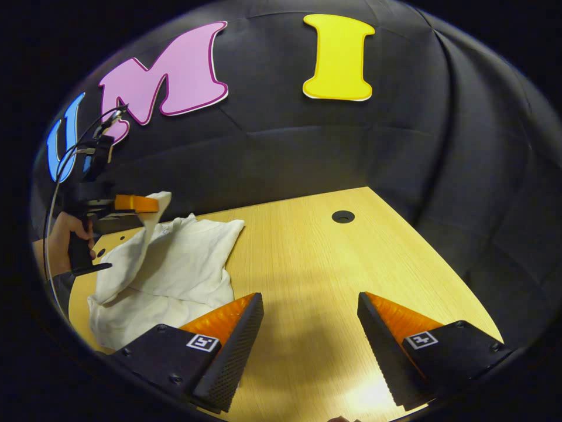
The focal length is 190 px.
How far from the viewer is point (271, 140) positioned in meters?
0.392

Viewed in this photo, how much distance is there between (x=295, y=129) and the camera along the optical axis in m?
0.375

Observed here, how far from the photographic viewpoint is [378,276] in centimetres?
24.7

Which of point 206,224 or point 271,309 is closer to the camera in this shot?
point 271,309

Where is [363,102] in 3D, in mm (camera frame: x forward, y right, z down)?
(330, 178, -284)

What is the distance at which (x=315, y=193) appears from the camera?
20.22 inches

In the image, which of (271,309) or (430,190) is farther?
(430,190)

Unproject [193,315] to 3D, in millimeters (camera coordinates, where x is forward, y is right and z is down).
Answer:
(245, -155, 194)

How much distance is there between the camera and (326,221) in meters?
0.402

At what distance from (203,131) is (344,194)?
1.306 ft

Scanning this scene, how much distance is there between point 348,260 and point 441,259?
17.7cm

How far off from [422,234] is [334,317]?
497 millimetres

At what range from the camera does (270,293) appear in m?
0.269

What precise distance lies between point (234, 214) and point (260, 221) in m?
0.097

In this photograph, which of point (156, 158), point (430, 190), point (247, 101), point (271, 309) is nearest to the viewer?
point (271, 309)

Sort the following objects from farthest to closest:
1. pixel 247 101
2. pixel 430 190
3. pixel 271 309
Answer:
pixel 430 190, pixel 247 101, pixel 271 309

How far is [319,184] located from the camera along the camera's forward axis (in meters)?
0.492

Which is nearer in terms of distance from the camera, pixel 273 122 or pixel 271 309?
pixel 271 309

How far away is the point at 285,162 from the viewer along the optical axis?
436mm

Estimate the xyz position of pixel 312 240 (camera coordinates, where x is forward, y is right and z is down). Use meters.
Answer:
(0.358, 0.061, 0.066)

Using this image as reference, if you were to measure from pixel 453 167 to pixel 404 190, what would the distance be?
0.186 meters

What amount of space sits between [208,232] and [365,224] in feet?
1.202

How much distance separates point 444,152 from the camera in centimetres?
35.1
